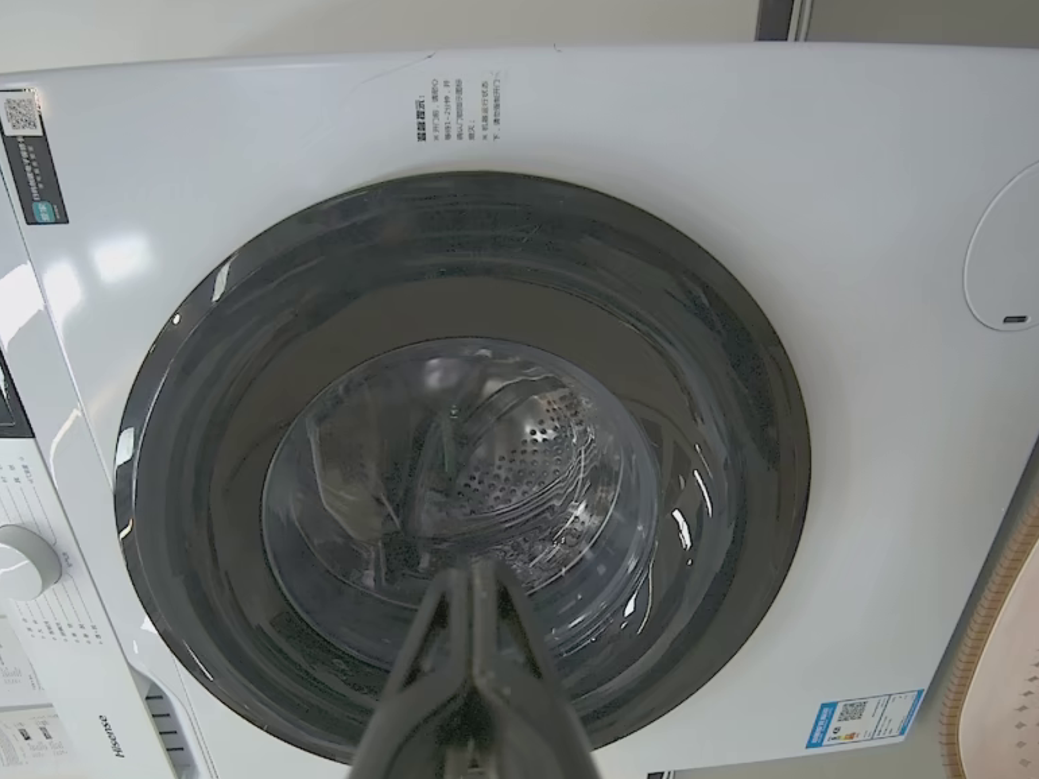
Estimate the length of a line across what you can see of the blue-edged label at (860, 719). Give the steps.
Real size ~ 10.1 cm
Edges: (813, 726), (916, 712)
Size in pixels = sqrt((916 - 813)**2 + (726 - 712)**2) = 104 px
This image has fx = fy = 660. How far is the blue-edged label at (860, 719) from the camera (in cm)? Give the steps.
Distance = focal length * real size / size in pixels = 660 * 10.1 / 104 = 64.1 cm
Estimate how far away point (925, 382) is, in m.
0.441
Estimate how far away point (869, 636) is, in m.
0.561
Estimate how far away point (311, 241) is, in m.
0.360
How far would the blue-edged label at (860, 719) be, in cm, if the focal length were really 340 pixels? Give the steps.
Distance = focal length * real size / size in pixels = 340 * 10.1 / 104 = 33.0 cm
